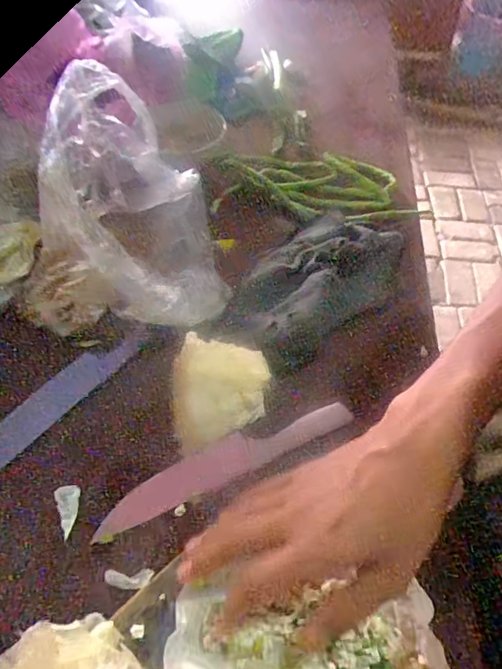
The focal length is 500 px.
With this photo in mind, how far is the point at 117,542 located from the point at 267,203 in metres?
0.39

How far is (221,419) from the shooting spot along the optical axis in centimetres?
42.3

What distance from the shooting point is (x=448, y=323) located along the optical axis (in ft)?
5.46

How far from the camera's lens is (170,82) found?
72.2 cm

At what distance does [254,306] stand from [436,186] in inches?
75.10

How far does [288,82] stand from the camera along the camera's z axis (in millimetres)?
781

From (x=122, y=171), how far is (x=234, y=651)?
413 mm

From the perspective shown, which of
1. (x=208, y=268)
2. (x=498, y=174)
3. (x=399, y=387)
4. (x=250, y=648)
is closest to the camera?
(x=250, y=648)

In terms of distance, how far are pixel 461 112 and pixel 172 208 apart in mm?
1910

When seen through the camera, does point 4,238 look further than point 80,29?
No

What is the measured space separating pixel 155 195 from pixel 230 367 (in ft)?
0.68

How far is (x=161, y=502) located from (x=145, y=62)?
583 mm

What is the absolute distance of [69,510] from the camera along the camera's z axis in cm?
38.9

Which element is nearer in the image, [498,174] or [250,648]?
[250,648]

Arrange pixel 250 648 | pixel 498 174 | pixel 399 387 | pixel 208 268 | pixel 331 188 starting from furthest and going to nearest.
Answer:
pixel 498 174 → pixel 331 188 → pixel 208 268 → pixel 399 387 → pixel 250 648

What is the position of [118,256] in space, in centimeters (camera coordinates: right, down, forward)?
(-12.2, -7.2, 45.9)

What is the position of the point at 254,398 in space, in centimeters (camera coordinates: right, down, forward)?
(0.3, 5.4, 42.4)

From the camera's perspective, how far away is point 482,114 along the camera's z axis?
6.767 ft

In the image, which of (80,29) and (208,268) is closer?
(208,268)

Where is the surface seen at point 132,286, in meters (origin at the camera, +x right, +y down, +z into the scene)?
(-0.106, -0.043, 0.446)

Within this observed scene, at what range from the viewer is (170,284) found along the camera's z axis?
0.48 meters

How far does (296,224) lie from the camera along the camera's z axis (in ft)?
1.85

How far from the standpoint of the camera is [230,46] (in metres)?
0.80
